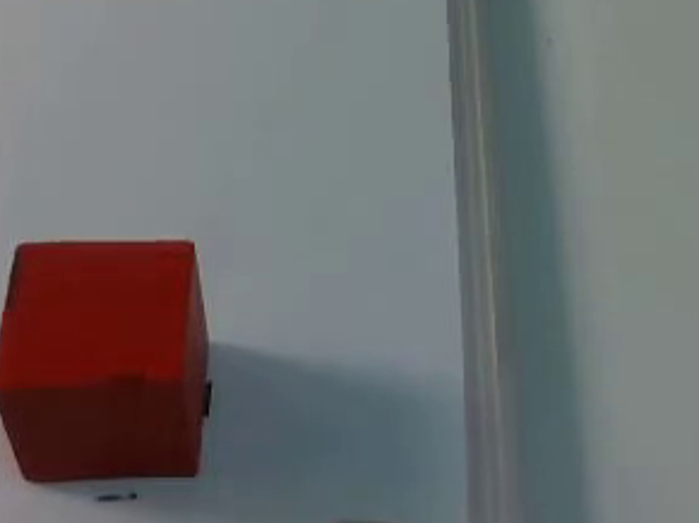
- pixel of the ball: not in the image
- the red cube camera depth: 39 cm
